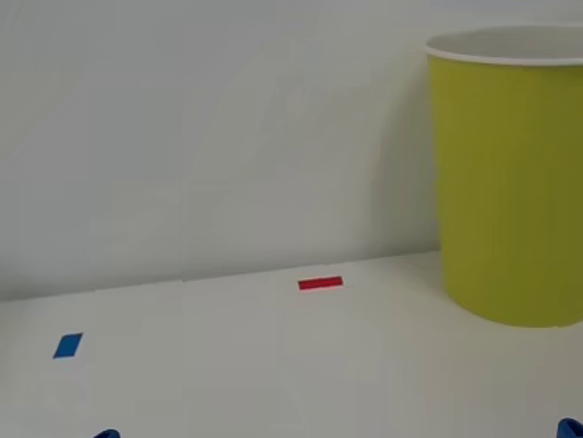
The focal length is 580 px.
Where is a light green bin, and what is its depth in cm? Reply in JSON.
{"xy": [544, 187], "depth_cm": 43.3}
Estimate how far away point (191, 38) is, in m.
0.515
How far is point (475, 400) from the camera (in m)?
0.434
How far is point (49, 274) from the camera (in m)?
0.607
